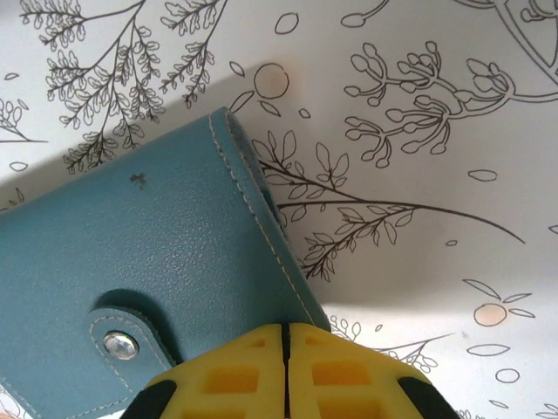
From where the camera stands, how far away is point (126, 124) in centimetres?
9.8

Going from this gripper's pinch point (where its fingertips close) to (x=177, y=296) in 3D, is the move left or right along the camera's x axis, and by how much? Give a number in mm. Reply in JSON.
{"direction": "left", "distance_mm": 28}

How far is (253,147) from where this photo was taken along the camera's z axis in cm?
9.3

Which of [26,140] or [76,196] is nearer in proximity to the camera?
[76,196]

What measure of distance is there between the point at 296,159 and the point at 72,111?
0.221 ft

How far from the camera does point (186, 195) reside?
0.078 metres

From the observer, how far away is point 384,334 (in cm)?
10.5

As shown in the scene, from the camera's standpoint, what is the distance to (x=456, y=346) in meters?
0.102

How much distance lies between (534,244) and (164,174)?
96 millimetres

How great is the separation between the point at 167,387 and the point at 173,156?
46mm

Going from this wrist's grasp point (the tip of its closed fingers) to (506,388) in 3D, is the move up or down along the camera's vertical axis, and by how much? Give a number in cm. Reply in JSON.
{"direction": "down", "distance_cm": 1.9}

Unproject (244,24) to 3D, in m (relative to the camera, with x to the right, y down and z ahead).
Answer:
(-0.009, -0.046, 0.084)

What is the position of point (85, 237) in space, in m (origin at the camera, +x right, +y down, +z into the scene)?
(-0.049, 0.007, 0.085)

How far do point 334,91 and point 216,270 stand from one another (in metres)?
0.053

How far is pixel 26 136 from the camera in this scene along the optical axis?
104 millimetres

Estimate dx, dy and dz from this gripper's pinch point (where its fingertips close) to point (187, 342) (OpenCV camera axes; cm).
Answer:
(-2.7, 0.1, 0.0)

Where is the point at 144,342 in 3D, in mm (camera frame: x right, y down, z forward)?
(-38, 37, 93)

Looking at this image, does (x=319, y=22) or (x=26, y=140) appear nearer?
(x=319, y=22)

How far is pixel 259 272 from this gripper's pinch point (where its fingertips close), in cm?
2.3

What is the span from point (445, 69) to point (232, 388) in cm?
8.6

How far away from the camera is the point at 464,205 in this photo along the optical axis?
0.291 feet

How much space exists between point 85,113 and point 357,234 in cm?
8.6

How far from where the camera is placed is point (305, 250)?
0.101m

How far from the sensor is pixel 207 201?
78mm
